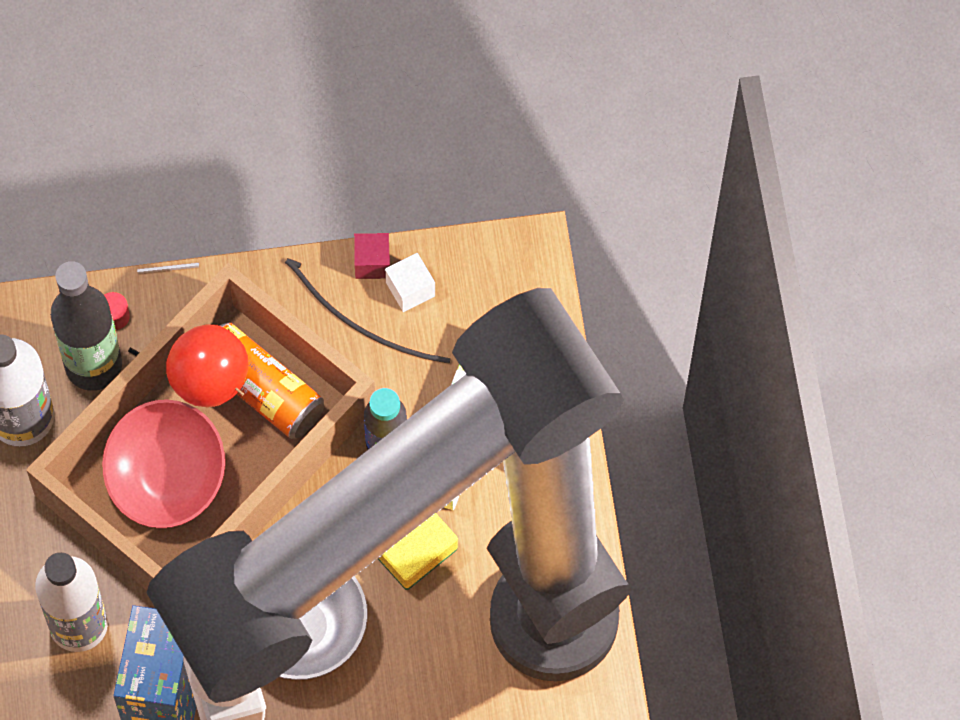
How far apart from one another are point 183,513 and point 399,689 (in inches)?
11.16

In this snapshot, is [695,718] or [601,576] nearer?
[601,576]

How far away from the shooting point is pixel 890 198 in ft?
14.515

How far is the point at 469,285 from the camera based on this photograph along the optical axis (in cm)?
365.0

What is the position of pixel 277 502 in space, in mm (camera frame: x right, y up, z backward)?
(-205, -144, -3530)

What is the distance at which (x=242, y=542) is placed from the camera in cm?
290.9

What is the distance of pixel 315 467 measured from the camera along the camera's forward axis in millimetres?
3559

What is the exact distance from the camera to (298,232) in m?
4.400

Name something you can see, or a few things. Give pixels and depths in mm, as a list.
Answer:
- bowl (163, 463): 3555 mm
- cube (371, 255): 3623 mm

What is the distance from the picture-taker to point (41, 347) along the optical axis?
3.620 m

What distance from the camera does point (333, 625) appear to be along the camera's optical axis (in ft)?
11.500

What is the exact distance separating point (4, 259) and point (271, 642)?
5.322 ft

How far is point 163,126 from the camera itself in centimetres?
445.3

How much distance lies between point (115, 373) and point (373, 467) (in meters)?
0.804

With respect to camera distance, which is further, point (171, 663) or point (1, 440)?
point (1, 440)

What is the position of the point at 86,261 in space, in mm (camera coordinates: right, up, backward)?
(-494, 124, -4382)

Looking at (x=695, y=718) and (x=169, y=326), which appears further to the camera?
(x=695, y=718)

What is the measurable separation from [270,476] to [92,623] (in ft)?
0.754
